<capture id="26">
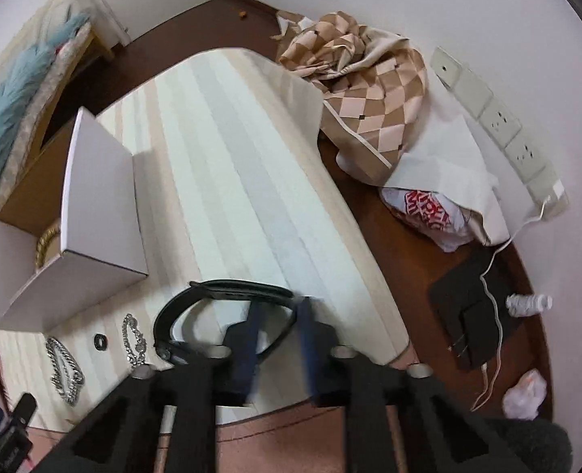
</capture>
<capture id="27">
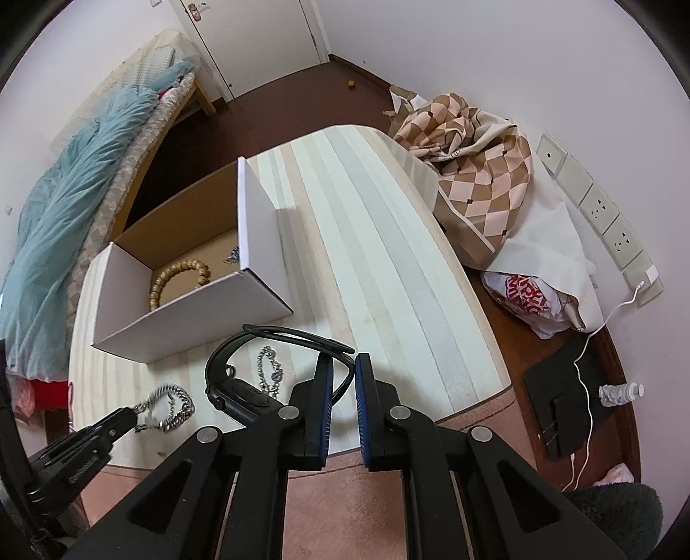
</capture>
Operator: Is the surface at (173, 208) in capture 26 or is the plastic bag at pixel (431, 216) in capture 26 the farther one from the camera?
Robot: plastic bag at pixel (431, 216) in capture 26
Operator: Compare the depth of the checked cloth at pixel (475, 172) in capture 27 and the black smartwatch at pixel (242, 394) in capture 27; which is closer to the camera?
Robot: black smartwatch
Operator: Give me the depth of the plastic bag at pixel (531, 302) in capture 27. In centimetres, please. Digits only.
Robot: 41.5
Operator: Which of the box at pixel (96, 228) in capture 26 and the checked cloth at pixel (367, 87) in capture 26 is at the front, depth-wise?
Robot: box
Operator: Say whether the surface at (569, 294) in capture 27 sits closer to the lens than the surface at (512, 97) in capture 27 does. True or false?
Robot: True.
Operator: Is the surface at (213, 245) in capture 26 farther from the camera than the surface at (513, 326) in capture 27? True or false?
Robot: False.
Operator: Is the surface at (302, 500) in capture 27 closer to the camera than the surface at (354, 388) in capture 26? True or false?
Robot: False.
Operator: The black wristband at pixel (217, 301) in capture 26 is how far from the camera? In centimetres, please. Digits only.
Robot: 13.7
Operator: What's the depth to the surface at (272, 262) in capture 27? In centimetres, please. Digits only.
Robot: 18.7
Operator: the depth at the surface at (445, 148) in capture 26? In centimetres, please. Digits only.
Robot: 43.8
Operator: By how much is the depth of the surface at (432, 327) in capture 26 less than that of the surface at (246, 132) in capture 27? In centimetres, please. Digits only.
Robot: 75.3
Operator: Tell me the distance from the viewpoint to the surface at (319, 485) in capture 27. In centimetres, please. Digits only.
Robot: 14.3
